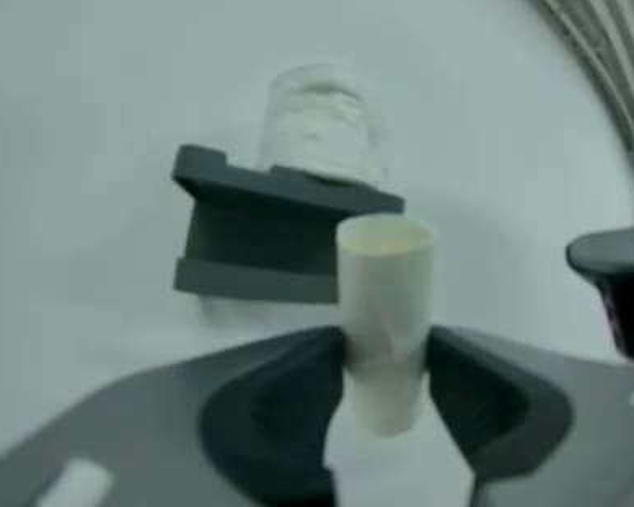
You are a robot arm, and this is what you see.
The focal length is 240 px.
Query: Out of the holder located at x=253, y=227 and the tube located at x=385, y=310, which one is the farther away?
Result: The holder.
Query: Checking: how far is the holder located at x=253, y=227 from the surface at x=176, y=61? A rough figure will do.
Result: About 20 centimetres.
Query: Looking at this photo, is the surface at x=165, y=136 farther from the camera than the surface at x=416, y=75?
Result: Nope.
